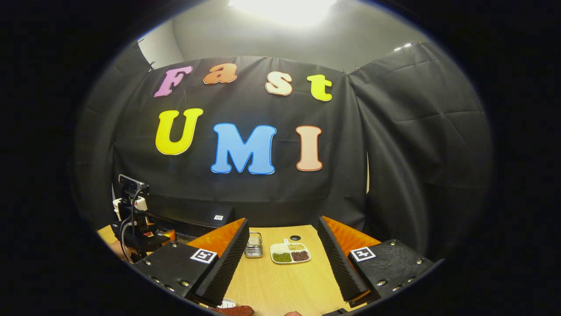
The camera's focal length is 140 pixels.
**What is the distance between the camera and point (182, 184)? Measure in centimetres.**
63.3 cm

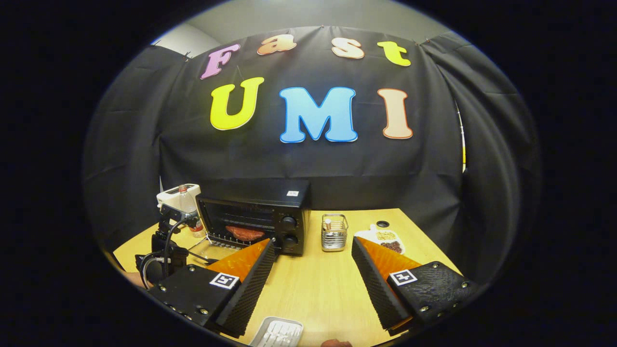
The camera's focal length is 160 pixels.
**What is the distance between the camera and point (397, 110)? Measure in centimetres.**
56.7 cm

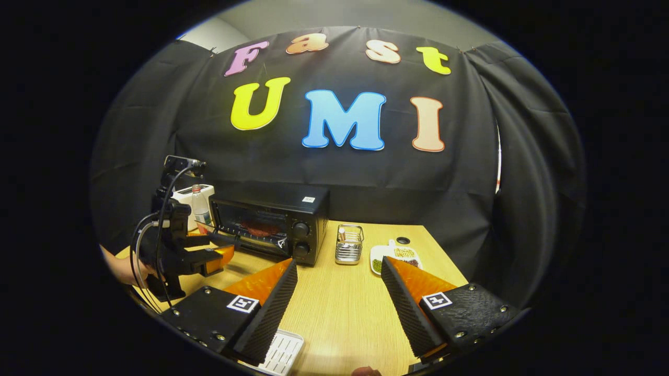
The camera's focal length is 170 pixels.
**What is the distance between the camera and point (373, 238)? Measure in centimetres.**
56.5 cm

